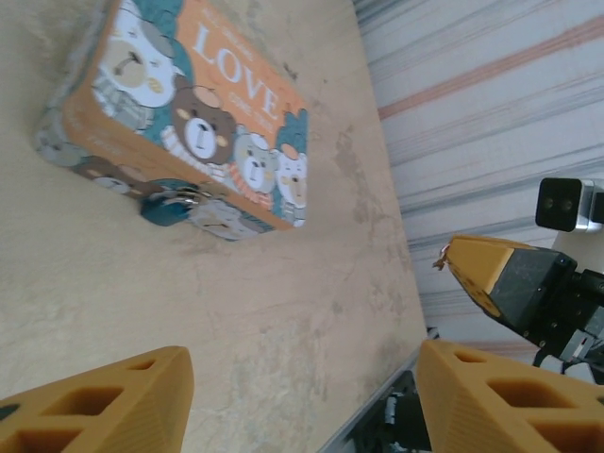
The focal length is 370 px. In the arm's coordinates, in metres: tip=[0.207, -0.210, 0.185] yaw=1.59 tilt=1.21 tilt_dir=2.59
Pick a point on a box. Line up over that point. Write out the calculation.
Box: pixel (166, 104)
Going straight down, the gripper lands at: (20, 376)
Offset right in the picture ≈ 0.003 m
Offset up in the picture ≈ 0.138 m
Picture right, in the arm's axes = (cos(yaw), sin(yaw)) = (cos(1.59), sin(1.59)) = (-0.019, 1.000)
Picture up, in the arm's axes = (-sin(yaw), cos(yaw)) = (-1.000, -0.019)
Move = offset right × picture right + offset up × picture up = 0.003 × (-0.019, 1.000) + 0.138 × (-1.000, -0.019) = (-0.138, 0.000) m
New position = tip + move = (0.207, -0.210) + (-0.138, 0.000) = (0.069, -0.210) m
Distance to move = √((-0.138)² + 0.000²) = 0.138 m
Lined up to begin with (within 0.02 m)? 0.138 ≥ 0.02, so no
